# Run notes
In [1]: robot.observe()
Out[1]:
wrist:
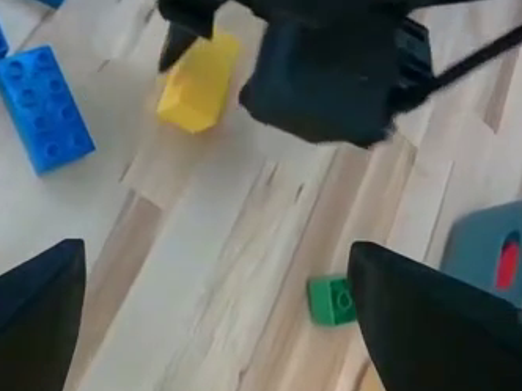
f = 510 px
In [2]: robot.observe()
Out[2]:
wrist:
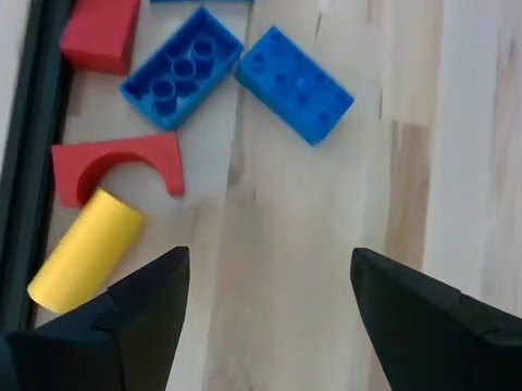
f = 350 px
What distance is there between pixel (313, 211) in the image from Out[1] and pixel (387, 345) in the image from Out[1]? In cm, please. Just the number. 29.3
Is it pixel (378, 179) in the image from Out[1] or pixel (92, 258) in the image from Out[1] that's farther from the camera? pixel (378, 179) in the image from Out[1]
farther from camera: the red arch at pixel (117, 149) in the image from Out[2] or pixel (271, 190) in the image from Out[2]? pixel (271, 190) in the image from Out[2]
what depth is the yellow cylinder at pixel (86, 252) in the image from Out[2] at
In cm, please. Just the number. 16.3
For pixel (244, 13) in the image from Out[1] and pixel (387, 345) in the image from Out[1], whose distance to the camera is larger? pixel (244, 13) in the image from Out[1]
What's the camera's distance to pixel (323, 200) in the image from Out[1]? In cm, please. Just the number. 39.5
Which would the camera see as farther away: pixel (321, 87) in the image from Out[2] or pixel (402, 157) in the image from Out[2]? pixel (402, 157) in the image from Out[2]
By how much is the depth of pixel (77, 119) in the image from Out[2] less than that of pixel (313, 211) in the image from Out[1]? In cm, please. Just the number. 19.9
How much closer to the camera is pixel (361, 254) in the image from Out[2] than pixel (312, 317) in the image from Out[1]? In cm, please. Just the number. 27.5
